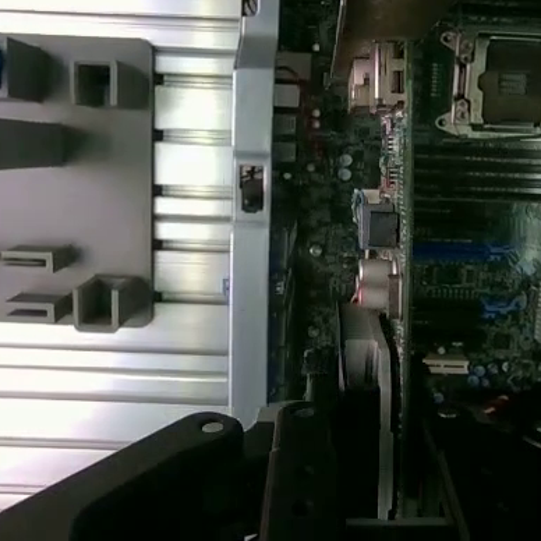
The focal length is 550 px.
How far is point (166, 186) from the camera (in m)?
0.399
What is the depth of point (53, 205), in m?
0.394
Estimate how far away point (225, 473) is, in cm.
9.5
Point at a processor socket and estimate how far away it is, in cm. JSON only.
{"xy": [513, 74], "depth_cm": 37.0}
